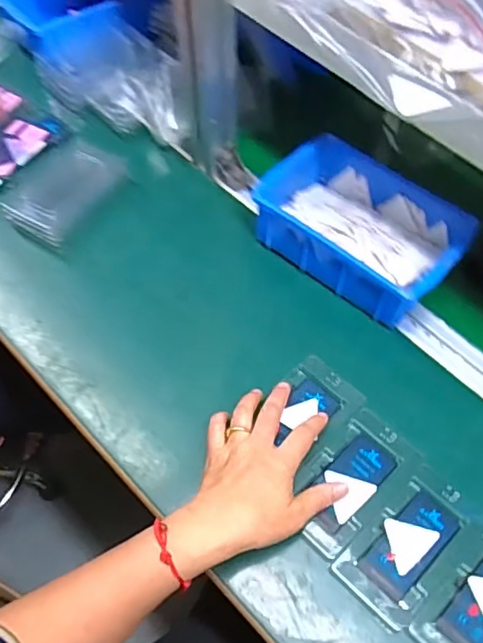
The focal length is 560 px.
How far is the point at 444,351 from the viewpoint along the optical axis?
1.842 ft

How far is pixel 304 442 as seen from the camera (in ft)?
1.517

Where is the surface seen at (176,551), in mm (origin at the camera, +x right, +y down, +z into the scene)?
(-47, 168, 391)

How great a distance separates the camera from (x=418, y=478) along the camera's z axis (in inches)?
18.55

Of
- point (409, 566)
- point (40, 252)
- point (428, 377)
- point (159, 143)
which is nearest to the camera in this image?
point (409, 566)

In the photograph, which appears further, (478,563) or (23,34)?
(23,34)

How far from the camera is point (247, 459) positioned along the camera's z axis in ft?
1.463

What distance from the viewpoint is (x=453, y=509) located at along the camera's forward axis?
455mm

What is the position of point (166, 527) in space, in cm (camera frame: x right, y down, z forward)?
(-5.6, 15.4, 40.4)

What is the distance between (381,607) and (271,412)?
18.1cm

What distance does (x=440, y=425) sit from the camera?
0.503 m

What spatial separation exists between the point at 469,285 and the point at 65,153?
0.482 metres

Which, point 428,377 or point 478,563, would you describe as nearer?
point 478,563

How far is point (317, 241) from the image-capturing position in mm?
570

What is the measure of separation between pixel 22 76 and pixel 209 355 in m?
0.420

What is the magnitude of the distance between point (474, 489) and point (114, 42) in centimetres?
67.7

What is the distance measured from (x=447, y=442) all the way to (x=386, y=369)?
9.5 centimetres

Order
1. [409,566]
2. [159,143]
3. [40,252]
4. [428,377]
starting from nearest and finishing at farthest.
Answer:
[409,566]
[428,377]
[40,252]
[159,143]

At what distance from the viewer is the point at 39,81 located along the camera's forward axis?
754 mm

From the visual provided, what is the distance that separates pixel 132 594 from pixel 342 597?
0.167m

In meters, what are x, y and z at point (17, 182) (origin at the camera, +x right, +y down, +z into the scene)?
(-0.253, -0.154, 0.671)

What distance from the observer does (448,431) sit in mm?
501

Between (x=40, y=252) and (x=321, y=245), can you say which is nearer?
(x=321, y=245)
